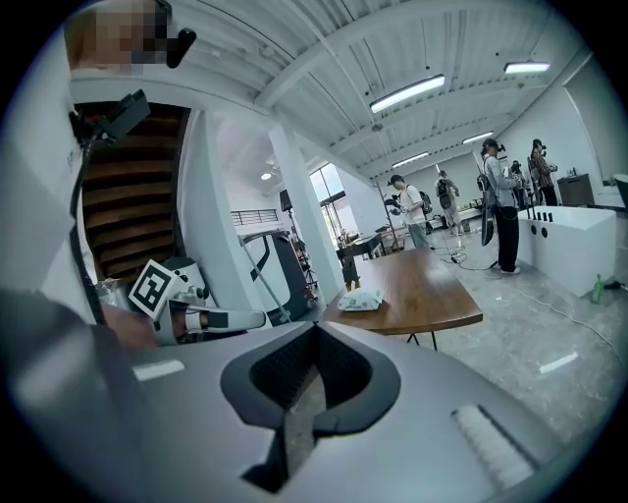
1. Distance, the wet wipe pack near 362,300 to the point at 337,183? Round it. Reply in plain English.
Estimated: 6.3 meters.
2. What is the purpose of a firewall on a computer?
A firewall monitors network traffic and blocks connections that are not permitted.
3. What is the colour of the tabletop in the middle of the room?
Brown
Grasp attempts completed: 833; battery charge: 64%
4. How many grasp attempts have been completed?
A total of 833 grasp attempts have been completed.
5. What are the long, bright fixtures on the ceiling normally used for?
Lighting the room
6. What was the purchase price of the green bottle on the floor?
The photo cannot show its price
